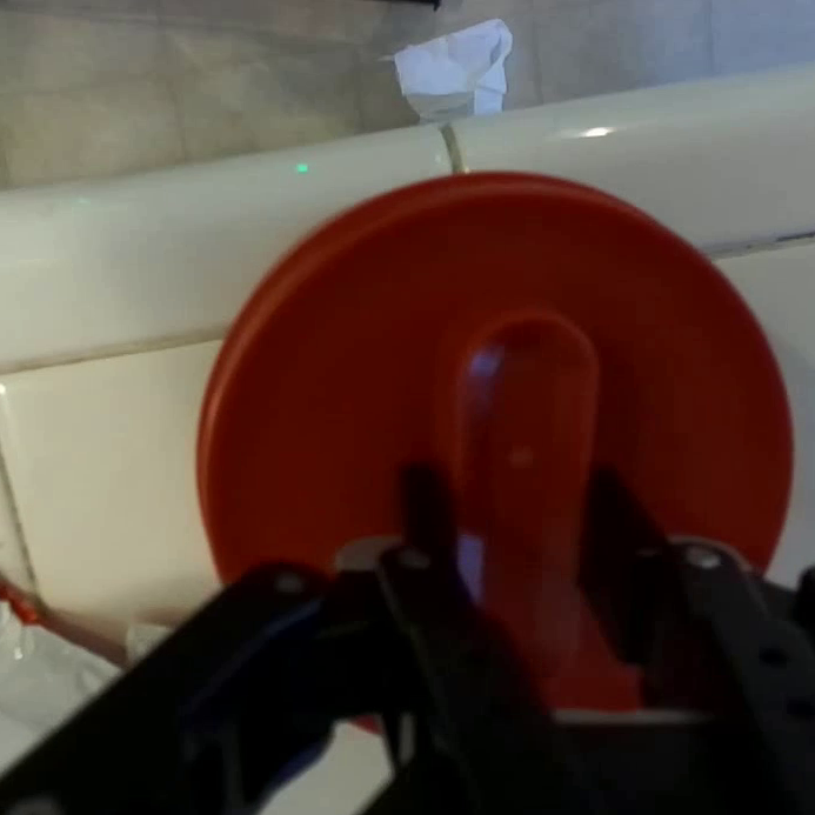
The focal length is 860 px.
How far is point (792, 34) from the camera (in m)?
1.080
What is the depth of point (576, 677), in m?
0.171
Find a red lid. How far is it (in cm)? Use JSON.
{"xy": [492, 333], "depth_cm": 15.4}
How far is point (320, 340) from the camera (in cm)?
15.9
